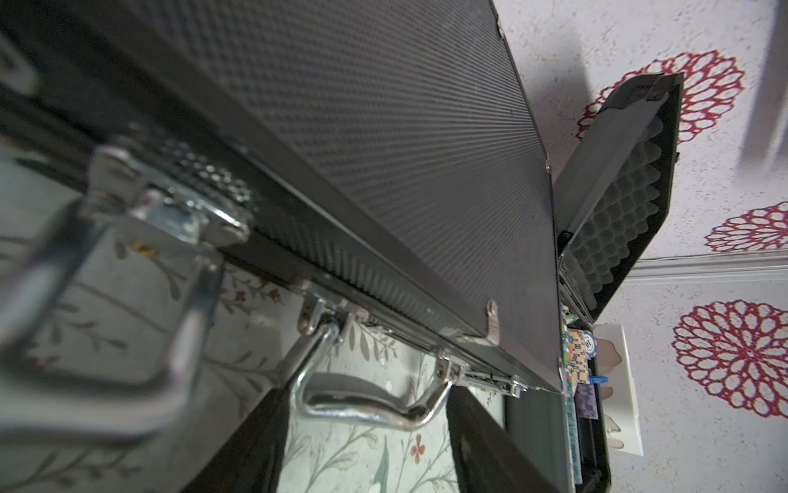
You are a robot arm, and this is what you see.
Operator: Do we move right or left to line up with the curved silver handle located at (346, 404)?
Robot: left
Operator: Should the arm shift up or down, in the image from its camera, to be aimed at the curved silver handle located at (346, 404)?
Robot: down
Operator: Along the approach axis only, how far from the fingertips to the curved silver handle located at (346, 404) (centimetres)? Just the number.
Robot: 1.2
